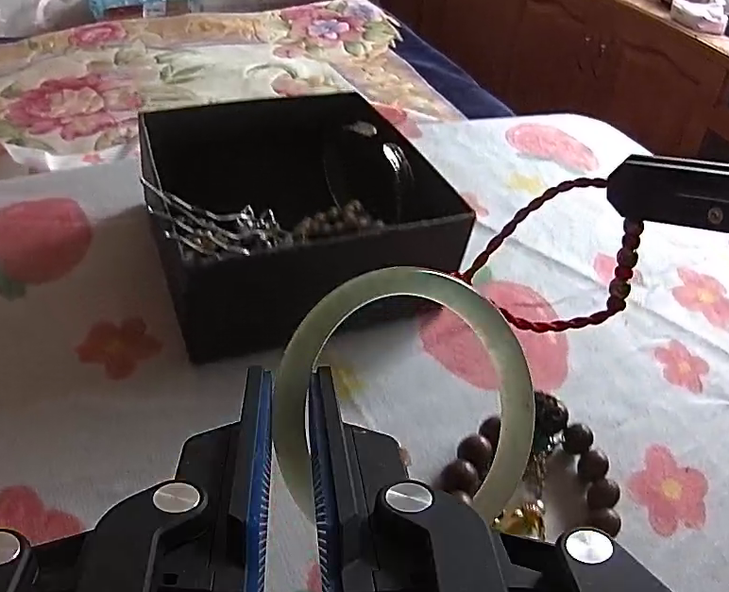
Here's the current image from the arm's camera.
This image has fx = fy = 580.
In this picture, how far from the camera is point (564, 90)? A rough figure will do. about 1.53m
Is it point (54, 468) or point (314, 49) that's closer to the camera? point (54, 468)
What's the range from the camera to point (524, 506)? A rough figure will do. about 0.20m
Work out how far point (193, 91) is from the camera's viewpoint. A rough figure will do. about 1.02m
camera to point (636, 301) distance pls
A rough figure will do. about 0.31m
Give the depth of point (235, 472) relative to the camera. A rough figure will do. about 0.09m
